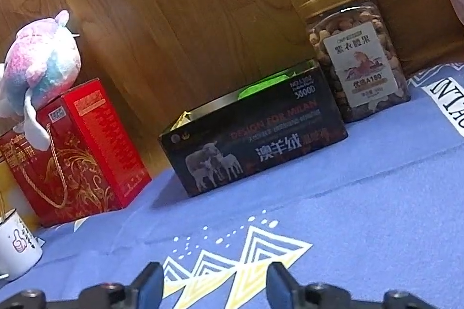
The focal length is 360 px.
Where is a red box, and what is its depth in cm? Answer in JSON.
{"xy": [77, 165], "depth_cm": 52.4}
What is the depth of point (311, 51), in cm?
47.9
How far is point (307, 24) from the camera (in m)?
0.402
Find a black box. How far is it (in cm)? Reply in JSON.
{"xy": [252, 150], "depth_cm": 39.5}
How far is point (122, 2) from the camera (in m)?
0.509
